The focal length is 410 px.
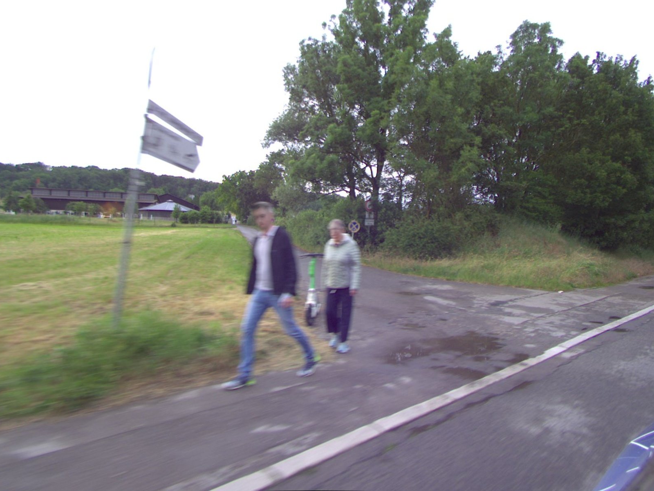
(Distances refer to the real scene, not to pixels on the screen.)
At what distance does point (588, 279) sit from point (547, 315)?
21.2 feet

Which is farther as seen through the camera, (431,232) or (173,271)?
(431,232)

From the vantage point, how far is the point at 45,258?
14364 mm

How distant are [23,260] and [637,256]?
2681cm

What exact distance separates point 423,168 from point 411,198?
5367 mm

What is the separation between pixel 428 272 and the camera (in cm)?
1450

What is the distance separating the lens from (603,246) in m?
20.4

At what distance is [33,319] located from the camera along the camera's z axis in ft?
19.6

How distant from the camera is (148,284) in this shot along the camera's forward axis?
9668mm

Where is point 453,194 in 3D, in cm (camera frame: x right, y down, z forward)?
(543, -213, 1752)

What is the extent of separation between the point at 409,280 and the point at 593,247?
11.4m

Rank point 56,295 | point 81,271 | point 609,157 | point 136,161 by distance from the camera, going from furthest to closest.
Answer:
point 609,157, point 81,271, point 56,295, point 136,161

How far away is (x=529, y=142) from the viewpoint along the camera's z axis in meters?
20.0

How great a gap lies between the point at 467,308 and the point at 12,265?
1325 cm

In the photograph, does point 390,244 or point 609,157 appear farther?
point 609,157

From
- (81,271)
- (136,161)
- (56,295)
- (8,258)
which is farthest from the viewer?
(8,258)

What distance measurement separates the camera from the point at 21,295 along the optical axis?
25.0 feet

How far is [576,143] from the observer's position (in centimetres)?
2085

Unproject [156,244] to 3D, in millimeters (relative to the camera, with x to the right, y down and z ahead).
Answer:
(-10308, -45, 24350)

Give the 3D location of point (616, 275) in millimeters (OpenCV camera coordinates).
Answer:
(10280, 1021, 14671)

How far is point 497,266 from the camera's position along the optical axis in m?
14.1

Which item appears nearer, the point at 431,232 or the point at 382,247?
the point at 431,232

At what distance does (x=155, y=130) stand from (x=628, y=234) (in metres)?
22.1
